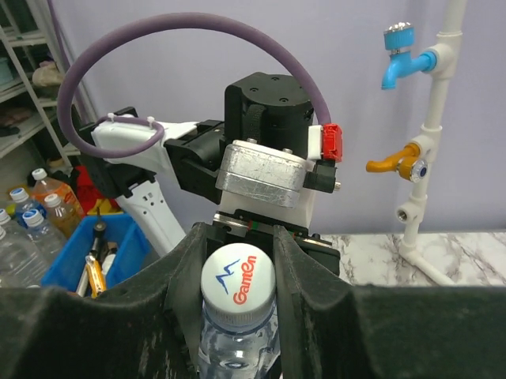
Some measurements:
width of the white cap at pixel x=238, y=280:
0.03 meters
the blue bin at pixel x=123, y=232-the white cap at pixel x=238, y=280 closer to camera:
The white cap
